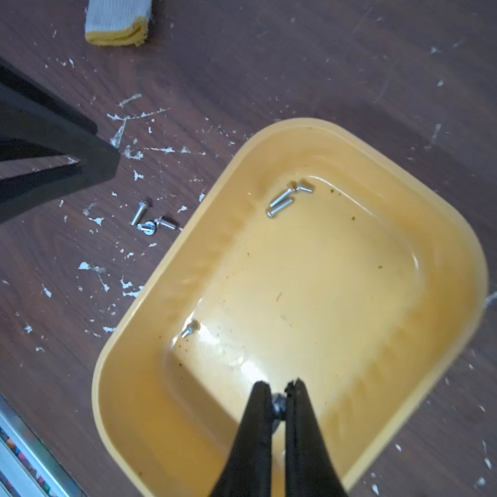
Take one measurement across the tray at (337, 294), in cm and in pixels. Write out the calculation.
True size: about 16.4 cm
Opposite edges: (165, 256), (402, 423)
Size in pixels = sqrt((402 - 165)^2 + (423 - 256)^2) = 290 px
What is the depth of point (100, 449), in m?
0.257
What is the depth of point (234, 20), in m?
0.253
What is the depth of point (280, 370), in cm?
22.7
